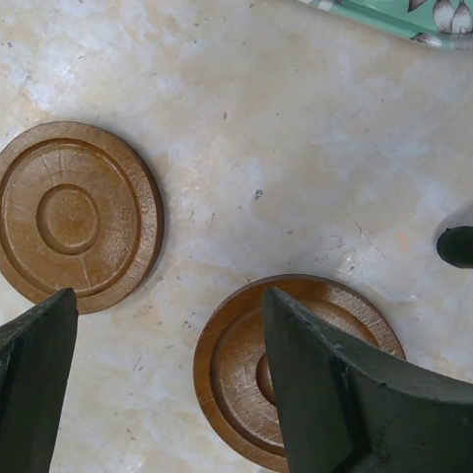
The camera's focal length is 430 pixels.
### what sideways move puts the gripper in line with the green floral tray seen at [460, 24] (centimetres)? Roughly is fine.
Right by 13 cm.

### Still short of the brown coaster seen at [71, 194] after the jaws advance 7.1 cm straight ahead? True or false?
True.

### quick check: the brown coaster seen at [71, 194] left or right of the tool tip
Left.

